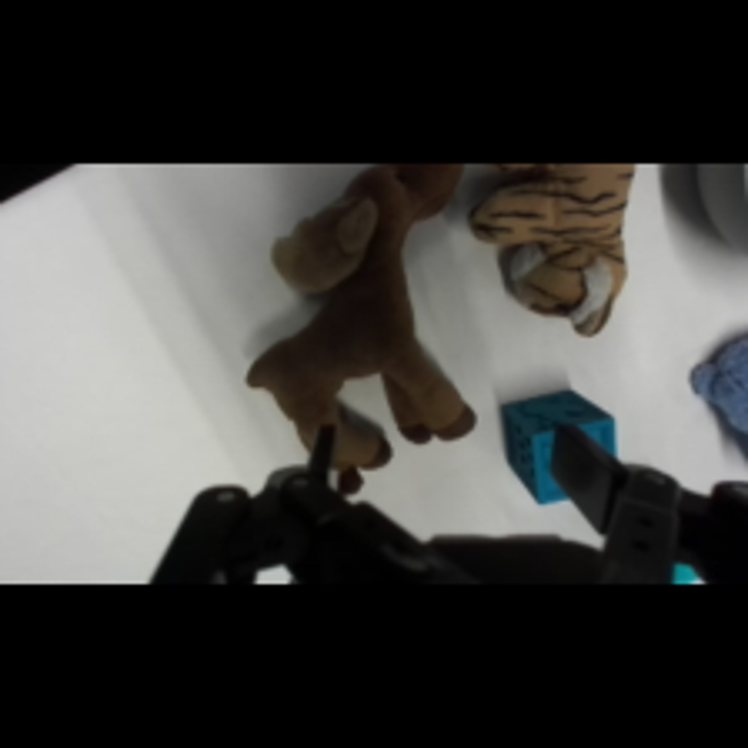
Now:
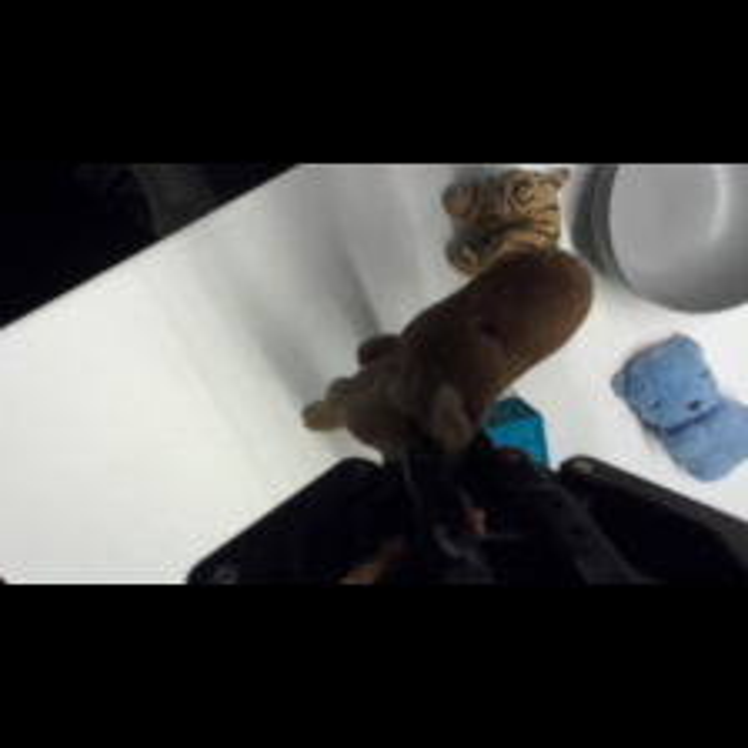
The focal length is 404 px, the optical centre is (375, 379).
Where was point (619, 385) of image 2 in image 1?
[702, 380]
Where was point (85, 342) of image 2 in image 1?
out of view
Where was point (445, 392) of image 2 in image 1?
moved
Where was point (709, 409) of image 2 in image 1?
out of view
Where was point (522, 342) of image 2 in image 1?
moved
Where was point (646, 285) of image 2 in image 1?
out of view
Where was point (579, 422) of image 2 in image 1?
[645, 425]
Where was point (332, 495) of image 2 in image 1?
on the gripper
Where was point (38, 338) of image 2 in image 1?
out of view
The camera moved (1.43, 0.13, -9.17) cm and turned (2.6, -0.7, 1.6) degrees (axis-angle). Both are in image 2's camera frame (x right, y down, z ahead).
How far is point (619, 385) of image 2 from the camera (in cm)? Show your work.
Match in image 1: (702, 380)
Lens distortion: small
Without the rotation = (702, 380) rotated by (-2.6, 0.7, -1.6) degrees = (711, 389)
Parallax in x = 711 - 619 = 92 px
Pixels from centre = 711 - 375 = 336 px
Depth = (focal length × move right - pixels from centre × move ahead) / parallax = (404 × 1.43 - 336 × (-9.17)) / 92 = (577.72 - (-3081.12)) / 92 = 3658.84 / 92 = 39.8 cm
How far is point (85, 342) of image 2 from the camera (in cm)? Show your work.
Match in image 1: out of view, so can't triangulate
Estimated depth ≈ 36.9 cm
